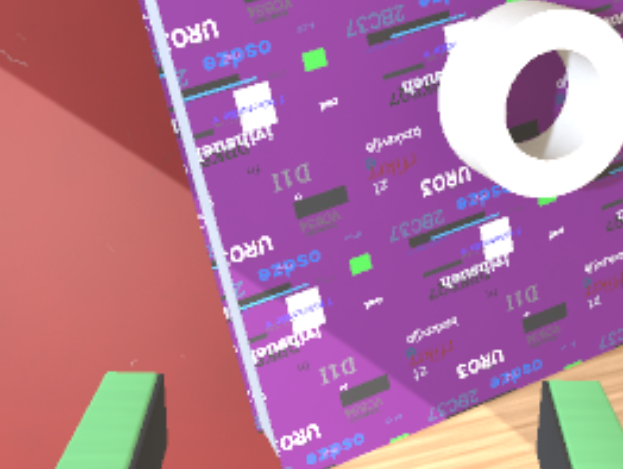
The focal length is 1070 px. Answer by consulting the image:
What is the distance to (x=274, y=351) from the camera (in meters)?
0.314

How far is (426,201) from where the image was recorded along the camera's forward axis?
0.314 m

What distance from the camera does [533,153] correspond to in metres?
0.307

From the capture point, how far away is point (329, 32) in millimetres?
287

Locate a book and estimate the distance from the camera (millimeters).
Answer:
(348,15), 287 millimeters

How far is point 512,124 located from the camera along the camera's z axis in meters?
0.315
